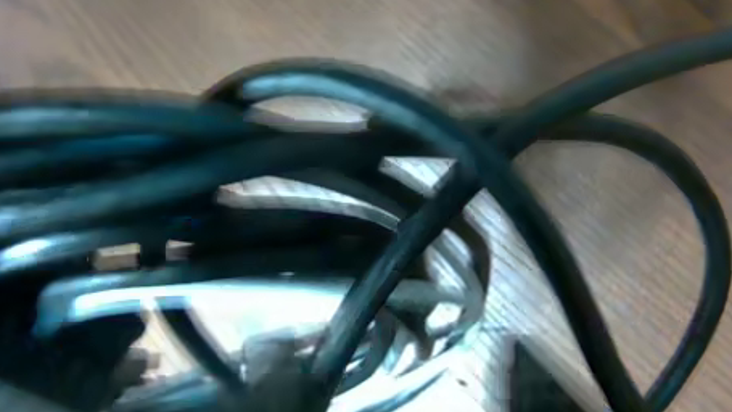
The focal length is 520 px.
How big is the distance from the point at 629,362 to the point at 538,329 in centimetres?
3.8

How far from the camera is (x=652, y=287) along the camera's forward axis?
19.8 cm

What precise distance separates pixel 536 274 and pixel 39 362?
0.186 m

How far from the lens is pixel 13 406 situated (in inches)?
2.78

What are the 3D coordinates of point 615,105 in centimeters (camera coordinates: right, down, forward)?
(9.6, -3.9, 19.5)

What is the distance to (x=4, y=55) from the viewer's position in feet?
1.156

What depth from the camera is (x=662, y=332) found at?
0.199 metres

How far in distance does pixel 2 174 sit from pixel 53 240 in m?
0.010

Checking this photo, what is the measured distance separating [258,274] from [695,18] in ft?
0.599

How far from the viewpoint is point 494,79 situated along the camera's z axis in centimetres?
21.3

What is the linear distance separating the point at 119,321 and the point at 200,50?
0.225 metres

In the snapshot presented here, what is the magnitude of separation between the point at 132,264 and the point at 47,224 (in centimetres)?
1.2

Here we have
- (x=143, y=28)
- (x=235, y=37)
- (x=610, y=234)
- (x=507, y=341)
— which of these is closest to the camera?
(x=610, y=234)

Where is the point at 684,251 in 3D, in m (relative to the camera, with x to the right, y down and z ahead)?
(0.121, 0.017, 0.191)

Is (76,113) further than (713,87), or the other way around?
(713,87)

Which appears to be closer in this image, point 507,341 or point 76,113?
point 76,113

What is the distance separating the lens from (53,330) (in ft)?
0.250

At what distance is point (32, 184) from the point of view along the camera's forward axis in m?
0.069

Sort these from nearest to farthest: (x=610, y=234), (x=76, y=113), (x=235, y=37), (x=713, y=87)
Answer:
(x=76, y=113), (x=713, y=87), (x=610, y=234), (x=235, y=37)

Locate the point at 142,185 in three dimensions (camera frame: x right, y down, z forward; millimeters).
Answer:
(-28, -3, 67)

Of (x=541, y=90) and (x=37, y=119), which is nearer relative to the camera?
(x=37, y=119)

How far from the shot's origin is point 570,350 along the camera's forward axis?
8.53 inches

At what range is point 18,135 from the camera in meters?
0.069
